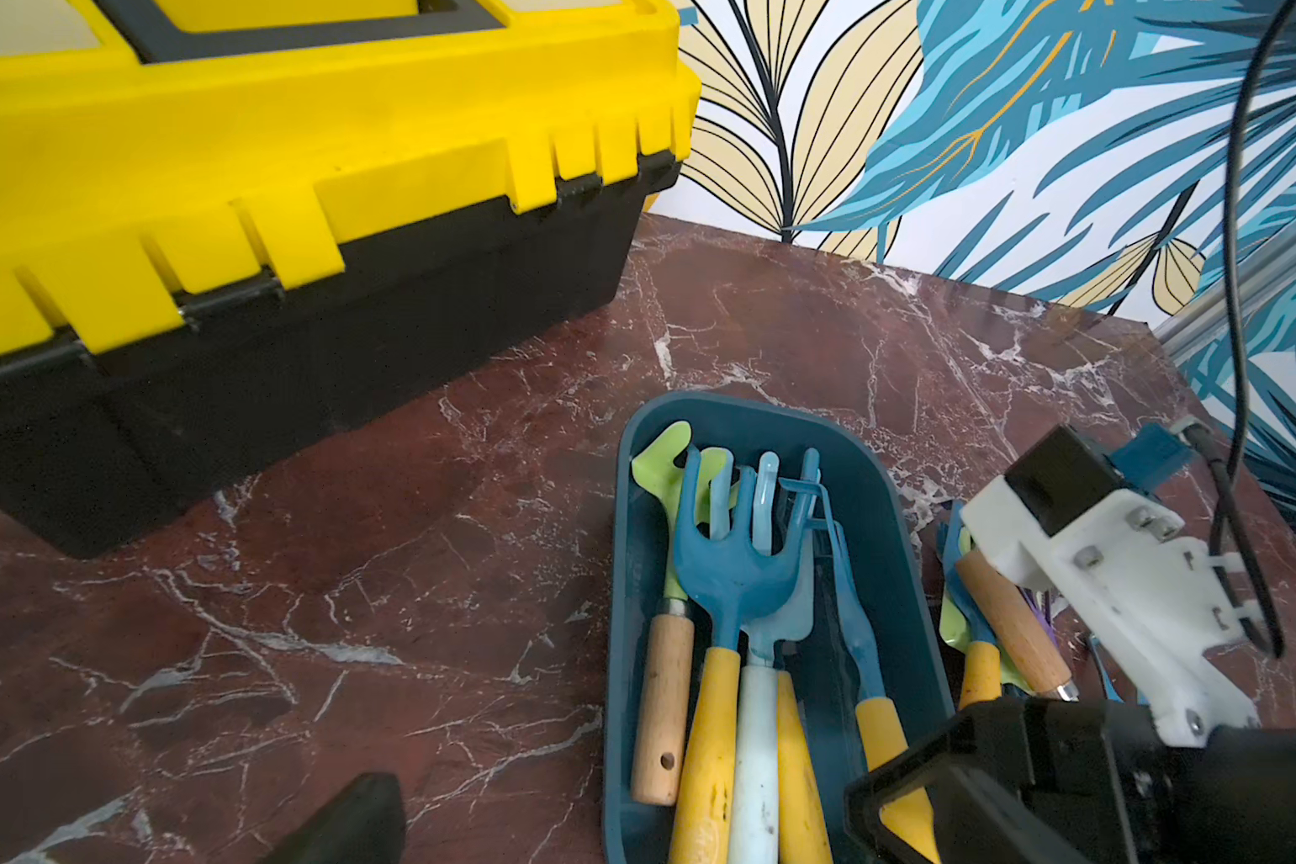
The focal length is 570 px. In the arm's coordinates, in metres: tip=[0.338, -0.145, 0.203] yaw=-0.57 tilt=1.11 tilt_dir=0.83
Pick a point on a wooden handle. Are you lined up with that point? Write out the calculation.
Wooden handle: at (665, 689)
Spot straight below the gripper: (521, 859)
Offset right in the picture ≈ 0.055 m
Offset up in the picture ≈ 0.065 m
Picture right, in the arm's axes = (cos(yaw), sin(yaw)) = (cos(-0.57), sin(-0.57)) = (0.842, -0.540)
Picture up, in the arm's axes = (-sin(yaw), cos(yaw)) = (0.540, 0.842)
Move = offset right * picture right + offset up * picture up = 0.055 * (0.842, -0.540) + 0.065 * (0.540, 0.842) = (0.081, 0.025) m
New position = tip + move = (0.338, -0.145) + (0.081, 0.025) = (0.419, -0.120) m
Distance to move = sqrt(0.081^2 + 0.025^2) = 0.085 m
Lined up (within 0.02 m)? 0.085 >= 0.02, so no
